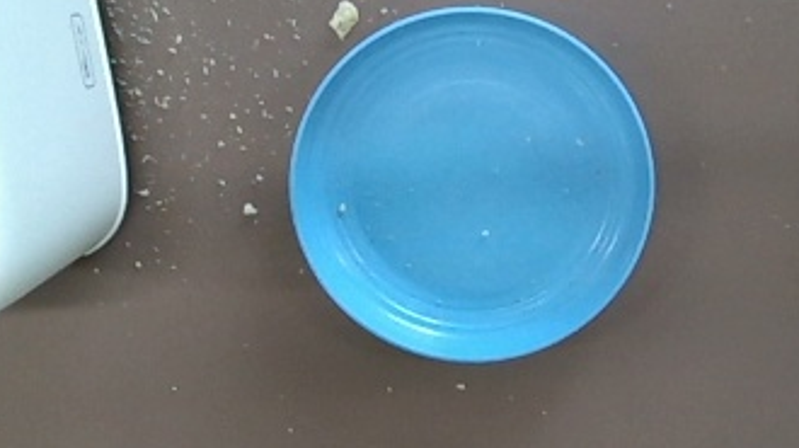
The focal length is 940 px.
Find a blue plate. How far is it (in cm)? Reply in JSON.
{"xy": [473, 161], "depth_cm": 52.5}
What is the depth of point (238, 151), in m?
0.534
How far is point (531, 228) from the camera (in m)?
0.534
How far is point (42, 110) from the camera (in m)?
0.430
